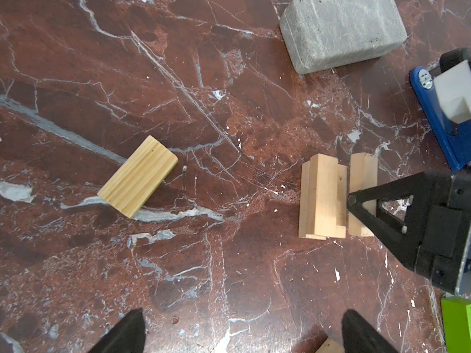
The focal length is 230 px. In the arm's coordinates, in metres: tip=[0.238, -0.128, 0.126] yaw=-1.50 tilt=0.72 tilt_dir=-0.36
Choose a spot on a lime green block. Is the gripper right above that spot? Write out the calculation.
Lime green block: at (460, 310)
Spot straight below the gripper: (196, 279)
Gap right in the picture ~ 0.314 m
Gap up in the picture ~ -0.051 m
Picture right, in the arm's axes = (cos(yaw), sin(yaw)) = (cos(-1.50), sin(-1.50)) = (0.071, -0.997)
Picture up, in the arm's axes = (-sin(yaw), cos(yaw)) = (0.997, 0.071)
Move = gap right * picture right + gap up * picture up = 0.314 * (0.071, -0.997) + (-0.051) * (0.997, 0.071) = (-0.029, -0.317) m
Target = tip + move = (0.238, -0.128) + (-0.029, -0.317) = (0.209, -0.445) m
Distance to move = sqrt((-0.029)**2 + (-0.317)**2) = 0.318 m
Lined up (within 0.02 m)? 0.318 >= 0.02, so no
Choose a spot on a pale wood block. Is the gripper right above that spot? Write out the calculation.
Pale wood block: at (130, 186)
Spot straight below the gripper: (196, 279)
Gap right in the picture ~ -0.055 m
Gap up in the picture ~ 0.071 m
Picture right, in the arm's axes = (cos(yaw), sin(yaw)) = (cos(-1.50), sin(-1.50)) = (0.071, -0.997)
Picture up, in the arm's axes = (-sin(yaw), cos(yaw)) = (0.997, 0.071)
Move = gap right * picture right + gap up * picture up = -0.055 * (0.071, -0.997) + 0.071 * (0.997, 0.071) = (0.067, 0.060) m
Target = tip + move = (0.238, -0.128) + (0.067, 0.060) = (0.305, -0.068) m
Distance to move = sqrt(0.067**2 + 0.060**2) = 0.090 m
Lined up (within 0.02 m)? 0.090 >= 0.02, so no
